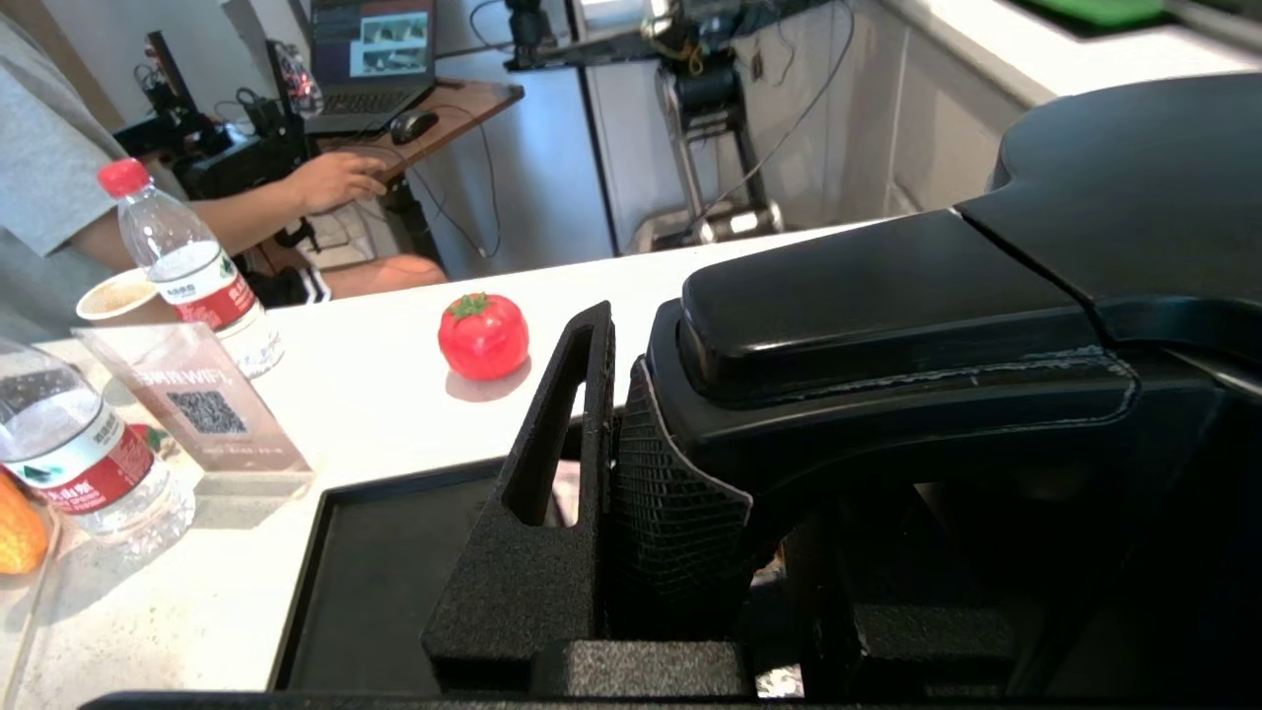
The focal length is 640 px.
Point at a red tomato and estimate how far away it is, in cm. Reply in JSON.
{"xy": [482, 334], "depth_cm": 52.4}
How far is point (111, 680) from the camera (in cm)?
40.3
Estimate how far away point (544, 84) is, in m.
1.812
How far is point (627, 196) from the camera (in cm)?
208.8
